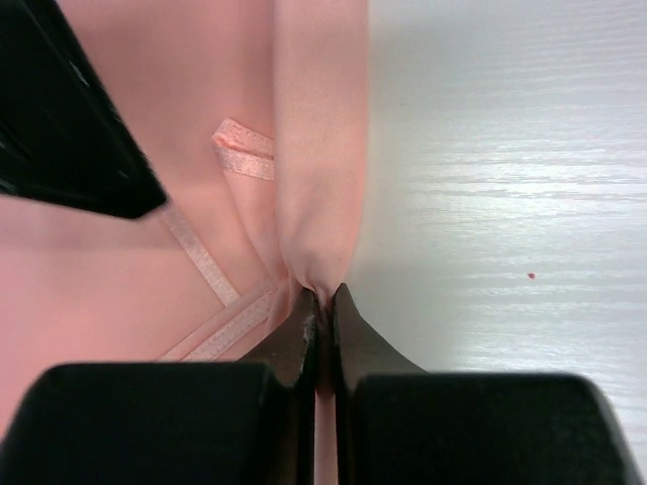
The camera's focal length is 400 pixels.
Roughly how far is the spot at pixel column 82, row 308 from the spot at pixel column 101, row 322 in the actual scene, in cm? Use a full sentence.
Measured in 3D, the distance from the spot at pixel column 82, row 308 to the spot at pixel column 101, row 322 is 1.2 cm.

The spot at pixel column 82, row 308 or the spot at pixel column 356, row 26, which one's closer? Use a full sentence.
Of the spot at pixel column 356, row 26 and the spot at pixel column 82, row 308, the camera is closer to the spot at pixel column 356, row 26.

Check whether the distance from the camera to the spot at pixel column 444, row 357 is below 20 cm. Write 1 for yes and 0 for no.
1

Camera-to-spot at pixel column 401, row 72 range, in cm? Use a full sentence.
The camera is separated from the spot at pixel column 401, row 72 by 15.2 cm.

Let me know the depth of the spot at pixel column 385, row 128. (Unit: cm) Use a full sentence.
The spot at pixel column 385, row 128 appears at a camera distance of 15.2 cm.

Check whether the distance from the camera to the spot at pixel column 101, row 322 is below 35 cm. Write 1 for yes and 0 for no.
1

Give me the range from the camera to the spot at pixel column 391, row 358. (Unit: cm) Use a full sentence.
The estimated depth of the spot at pixel column 391, row 358 from the camera is 8.4 cm.

